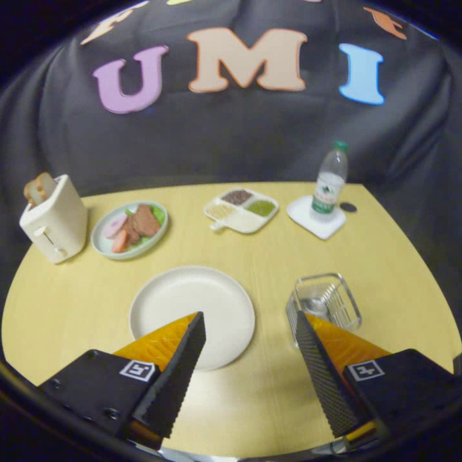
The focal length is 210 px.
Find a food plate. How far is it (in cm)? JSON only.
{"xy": [228, 207], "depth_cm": 52.5}
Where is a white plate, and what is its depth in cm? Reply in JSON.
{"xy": [191, 289], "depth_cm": 34.4}
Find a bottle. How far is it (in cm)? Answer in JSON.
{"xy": [331, 180], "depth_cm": 42.8}
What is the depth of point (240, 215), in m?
0.504
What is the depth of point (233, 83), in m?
0.443
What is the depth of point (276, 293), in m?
0.355
